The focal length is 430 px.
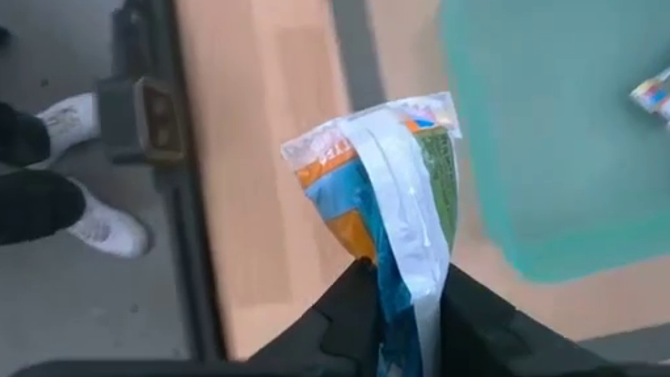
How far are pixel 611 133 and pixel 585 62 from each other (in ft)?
0.163

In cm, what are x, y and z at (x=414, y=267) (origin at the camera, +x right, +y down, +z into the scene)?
(1.6, 1.6, 8.4)

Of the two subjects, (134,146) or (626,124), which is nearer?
(134,146)

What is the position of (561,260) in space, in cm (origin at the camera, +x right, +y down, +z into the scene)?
(15.2, 4.8, 27.2)

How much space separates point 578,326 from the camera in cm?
27.2

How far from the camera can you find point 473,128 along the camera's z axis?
27.7cm

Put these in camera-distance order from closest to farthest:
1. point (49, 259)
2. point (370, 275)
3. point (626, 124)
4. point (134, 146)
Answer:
point (370, 275) → point (134, 146) → point (626, 124) → point (49, 259)

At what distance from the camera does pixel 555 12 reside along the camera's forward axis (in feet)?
0.888

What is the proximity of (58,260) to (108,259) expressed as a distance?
3.7 cm

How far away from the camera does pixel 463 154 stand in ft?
0.911

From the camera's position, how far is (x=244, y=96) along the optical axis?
0.958ft

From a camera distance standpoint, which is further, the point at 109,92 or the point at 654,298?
the point at 654,298

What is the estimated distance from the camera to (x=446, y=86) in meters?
0.278

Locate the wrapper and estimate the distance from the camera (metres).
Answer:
(396,279), 0.084 metres

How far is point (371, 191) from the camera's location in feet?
0.290

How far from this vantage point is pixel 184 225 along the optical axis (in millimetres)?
293

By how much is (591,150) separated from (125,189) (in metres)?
0.320

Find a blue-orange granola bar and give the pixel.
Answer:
(384,195)

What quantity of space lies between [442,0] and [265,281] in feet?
0.724
